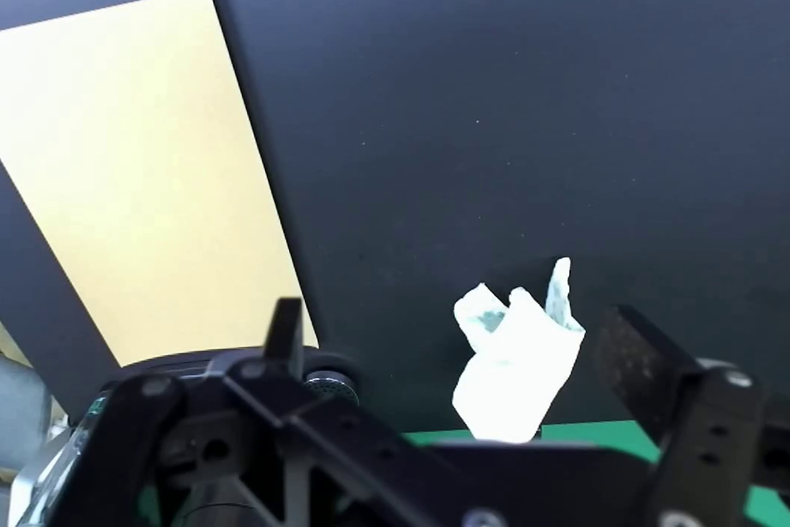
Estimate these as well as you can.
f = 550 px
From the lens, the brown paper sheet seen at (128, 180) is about 63.9 cm away.
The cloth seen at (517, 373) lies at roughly 56.3 cm from the camera.
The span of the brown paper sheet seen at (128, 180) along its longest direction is 45.0 cm.
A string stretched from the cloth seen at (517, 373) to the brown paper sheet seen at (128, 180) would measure 48.1 cm.
